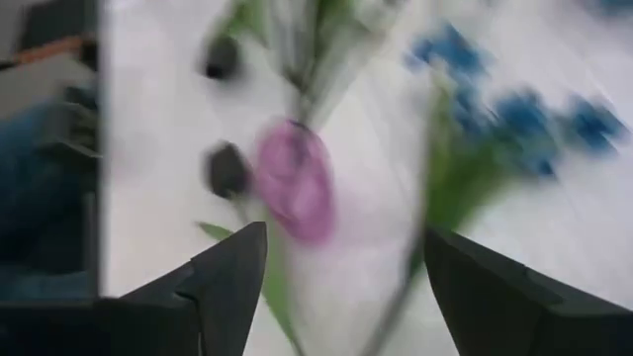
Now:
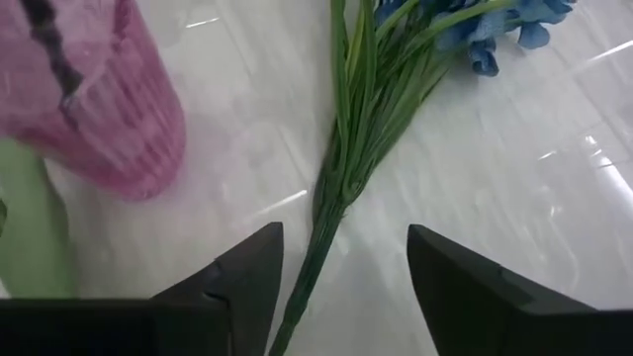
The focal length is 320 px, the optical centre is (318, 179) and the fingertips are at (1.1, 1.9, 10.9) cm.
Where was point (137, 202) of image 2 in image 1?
[305, 248]
